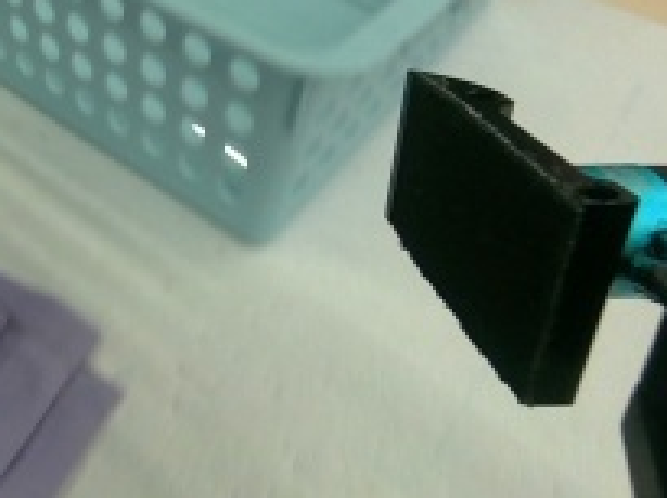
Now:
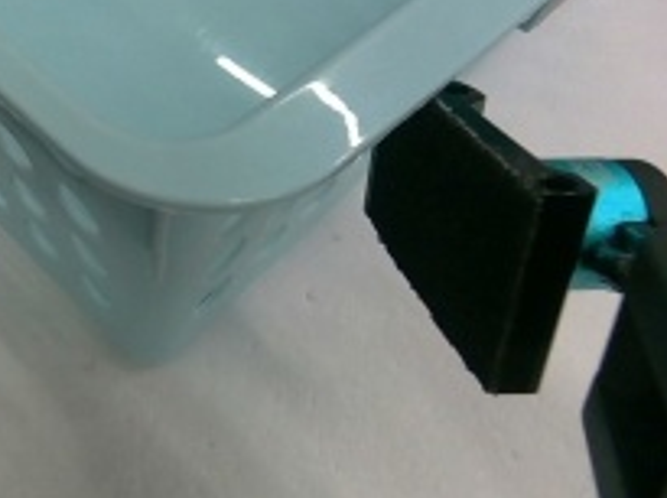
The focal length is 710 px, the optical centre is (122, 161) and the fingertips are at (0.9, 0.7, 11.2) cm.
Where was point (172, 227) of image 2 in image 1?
[308, 97]
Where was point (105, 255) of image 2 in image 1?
[251, 145]
